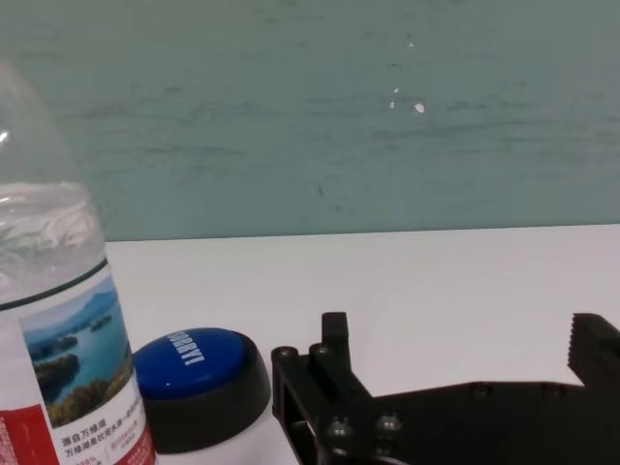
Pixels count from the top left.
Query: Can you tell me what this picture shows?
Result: A black gripper reaches over a white surface where a labelled clear plastic bottle and a round button stand in front of a scuffed wall.
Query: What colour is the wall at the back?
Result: The wall is a muted grey-green.
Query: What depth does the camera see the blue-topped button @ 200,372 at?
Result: about 30.7 cm
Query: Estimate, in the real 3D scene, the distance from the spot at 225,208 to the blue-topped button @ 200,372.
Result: about 36.3 cm
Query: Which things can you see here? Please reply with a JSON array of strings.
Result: ["plastic bottle", "round push button", "black gripper", "table", "wall"]
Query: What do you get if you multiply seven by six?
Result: Forty-two
